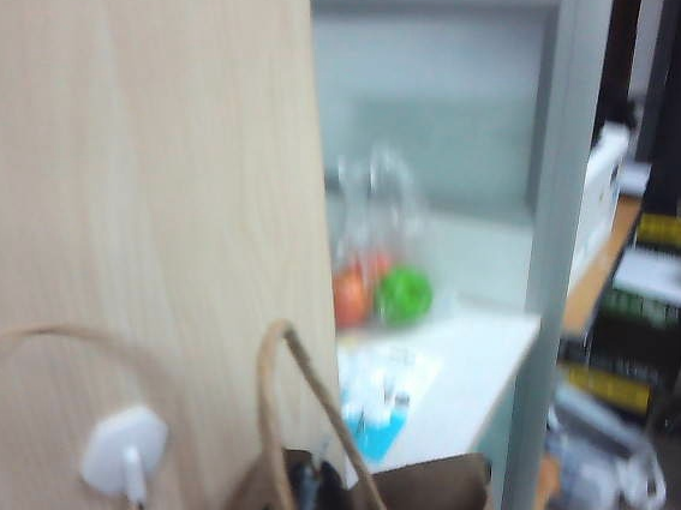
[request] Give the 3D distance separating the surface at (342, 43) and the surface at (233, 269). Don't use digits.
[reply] Sixty-four centimetres
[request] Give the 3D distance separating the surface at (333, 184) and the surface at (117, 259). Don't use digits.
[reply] Fifty-nine centimetres
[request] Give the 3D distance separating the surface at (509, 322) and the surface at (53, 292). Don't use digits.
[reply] Sixty-seven centimetres
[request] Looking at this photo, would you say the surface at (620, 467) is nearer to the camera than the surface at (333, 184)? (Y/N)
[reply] N
